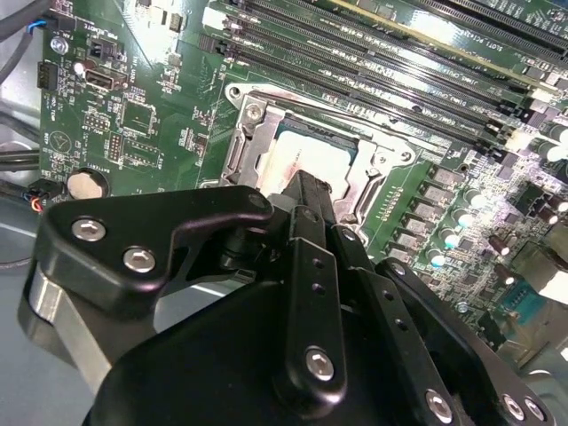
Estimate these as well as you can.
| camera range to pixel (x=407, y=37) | 6 in |
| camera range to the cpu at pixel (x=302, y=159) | 7 in |
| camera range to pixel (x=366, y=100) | 7 in |
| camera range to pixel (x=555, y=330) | 8 in |
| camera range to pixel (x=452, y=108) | 7 in |
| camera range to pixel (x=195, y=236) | 4 in |
